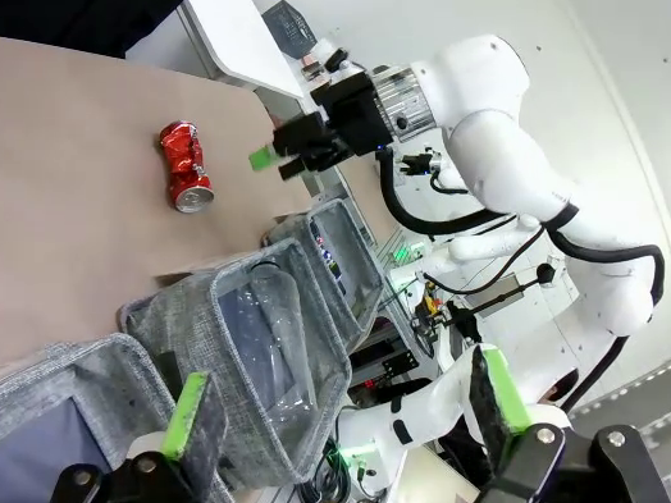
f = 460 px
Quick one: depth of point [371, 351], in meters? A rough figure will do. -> 2.35m
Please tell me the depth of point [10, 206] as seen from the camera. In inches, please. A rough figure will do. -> 14in
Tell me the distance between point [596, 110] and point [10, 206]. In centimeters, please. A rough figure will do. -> 337cm
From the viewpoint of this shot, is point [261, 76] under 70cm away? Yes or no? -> No
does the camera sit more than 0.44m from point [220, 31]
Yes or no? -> Yes
